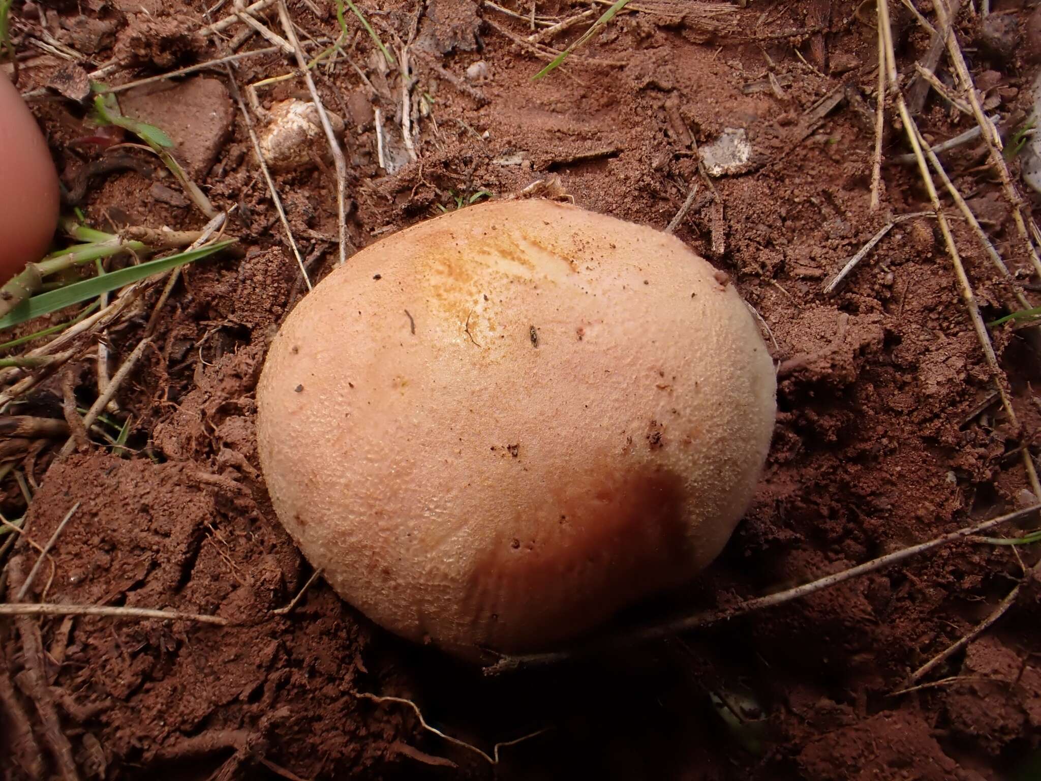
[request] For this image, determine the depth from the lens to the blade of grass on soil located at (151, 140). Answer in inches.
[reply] 2.9 inches
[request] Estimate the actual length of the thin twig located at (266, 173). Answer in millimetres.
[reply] 25 millimetres
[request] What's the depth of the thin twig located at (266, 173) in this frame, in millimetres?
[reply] 76 millimetres
